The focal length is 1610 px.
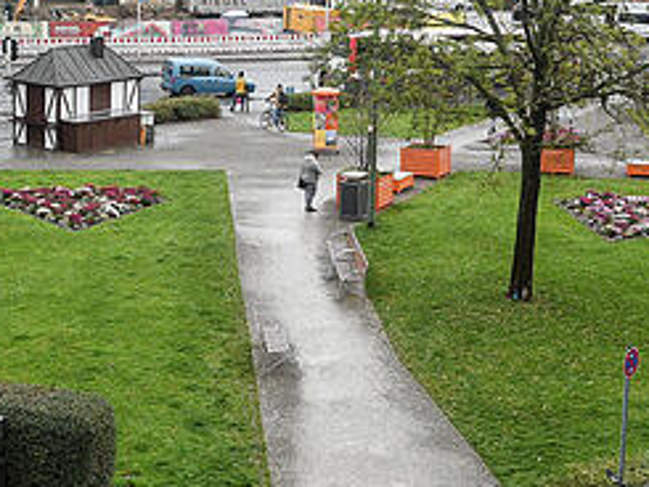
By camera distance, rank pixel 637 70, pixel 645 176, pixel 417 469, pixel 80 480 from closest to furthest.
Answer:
pixel 80 480 → pixel 417 469 → pixel 637 70 → pixel 645 176

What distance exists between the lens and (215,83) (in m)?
64.3

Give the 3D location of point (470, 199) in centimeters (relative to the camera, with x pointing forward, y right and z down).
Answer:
(4166, 371, -110)

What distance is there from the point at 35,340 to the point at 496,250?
12.0 metres

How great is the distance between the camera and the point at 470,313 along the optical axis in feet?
97.3

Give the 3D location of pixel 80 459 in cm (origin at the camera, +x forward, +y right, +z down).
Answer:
(1755, -269, 238)

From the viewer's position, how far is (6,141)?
169 ft

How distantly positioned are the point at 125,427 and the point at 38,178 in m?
21.4

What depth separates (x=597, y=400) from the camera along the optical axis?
2467cm

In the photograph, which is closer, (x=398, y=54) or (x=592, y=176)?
(x=398, y=54)

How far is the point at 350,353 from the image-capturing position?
27450mm

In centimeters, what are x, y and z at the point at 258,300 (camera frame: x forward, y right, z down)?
(3107, -128, 110)

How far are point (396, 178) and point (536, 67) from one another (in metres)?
12.5

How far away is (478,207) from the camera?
4052 cm

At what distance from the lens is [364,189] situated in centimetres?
3789

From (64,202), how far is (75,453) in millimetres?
22333

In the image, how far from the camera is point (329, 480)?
21311 millimetres

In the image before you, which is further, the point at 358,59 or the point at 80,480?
the point at 358,59

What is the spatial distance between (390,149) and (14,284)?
20.5 metres

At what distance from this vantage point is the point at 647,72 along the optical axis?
29.6 meters

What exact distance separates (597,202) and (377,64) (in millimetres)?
11378

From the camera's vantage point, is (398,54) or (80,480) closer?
(80,480)

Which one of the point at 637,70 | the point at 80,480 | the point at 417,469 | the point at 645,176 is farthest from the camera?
the point at 645,176
